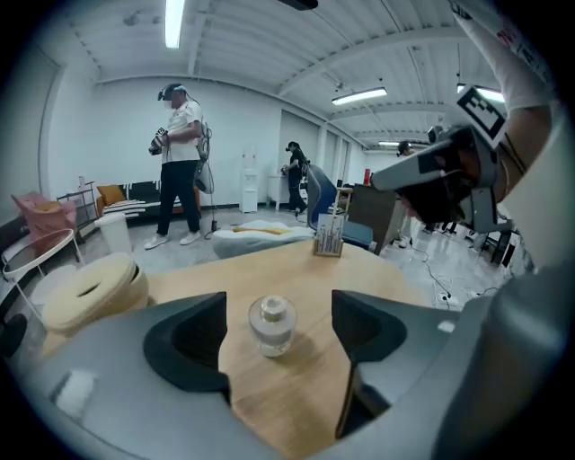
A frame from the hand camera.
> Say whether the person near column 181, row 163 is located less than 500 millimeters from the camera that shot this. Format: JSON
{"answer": false}
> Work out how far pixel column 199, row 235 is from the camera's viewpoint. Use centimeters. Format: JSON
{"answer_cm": 145.7}
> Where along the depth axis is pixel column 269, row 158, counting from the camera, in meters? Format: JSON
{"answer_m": 3.169}
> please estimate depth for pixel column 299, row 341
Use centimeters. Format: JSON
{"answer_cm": 19.4}
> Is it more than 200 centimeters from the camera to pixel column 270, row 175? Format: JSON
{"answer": true}
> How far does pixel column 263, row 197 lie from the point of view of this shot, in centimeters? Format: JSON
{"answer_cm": 342.1}
